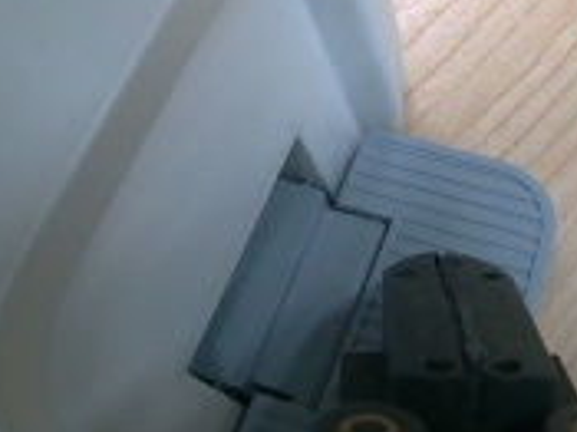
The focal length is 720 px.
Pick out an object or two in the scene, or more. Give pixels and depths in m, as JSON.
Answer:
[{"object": "grey pedal", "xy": [469, 196], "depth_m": 0.103}]

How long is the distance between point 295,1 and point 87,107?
39mm

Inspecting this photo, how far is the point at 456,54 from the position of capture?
0.491ft

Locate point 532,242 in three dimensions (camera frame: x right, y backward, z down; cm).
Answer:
(3.9, -11.0, 0.4)

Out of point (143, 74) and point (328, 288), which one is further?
point (328, 288)

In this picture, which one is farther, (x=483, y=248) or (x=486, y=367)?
(x=483, y=248)

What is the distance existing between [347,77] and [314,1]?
0.019 meters

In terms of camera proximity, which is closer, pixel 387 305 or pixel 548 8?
pixel 387 305

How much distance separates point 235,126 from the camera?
91 millimetres

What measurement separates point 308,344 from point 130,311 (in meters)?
0.033

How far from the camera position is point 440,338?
8.0 centimetres

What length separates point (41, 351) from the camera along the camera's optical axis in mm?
62

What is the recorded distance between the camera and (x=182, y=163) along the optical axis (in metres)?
0.083

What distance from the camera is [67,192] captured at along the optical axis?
0.067 meters

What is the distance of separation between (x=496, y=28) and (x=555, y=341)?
0.229 ft

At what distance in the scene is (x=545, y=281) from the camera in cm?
12.0

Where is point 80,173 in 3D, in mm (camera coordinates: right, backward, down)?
(-19, -68, -4)

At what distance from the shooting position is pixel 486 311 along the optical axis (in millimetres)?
84
